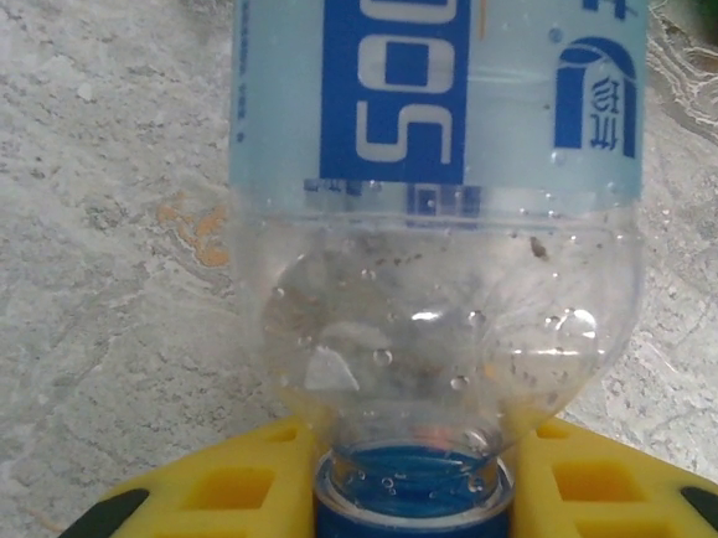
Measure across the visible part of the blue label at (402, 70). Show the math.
True size ≈ 1.9 cm
Opposite edges: (322, 68), (466, 72)
Size in the image = √((466 - 322)² + (72 - 68)²) = 144 px
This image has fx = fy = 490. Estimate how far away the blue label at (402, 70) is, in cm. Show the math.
Distance from the camera = focal length · true size / size in the image = 490 · 1.9 / 144 = 6.5 cm
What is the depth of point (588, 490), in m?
0.069
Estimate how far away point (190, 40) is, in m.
0.103
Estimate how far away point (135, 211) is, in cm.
10.2
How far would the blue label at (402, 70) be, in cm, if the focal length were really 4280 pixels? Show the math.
Distance from the camera = focal length · true size / size in the image = 4280 · 1.9 / 144 = 56.5 cm
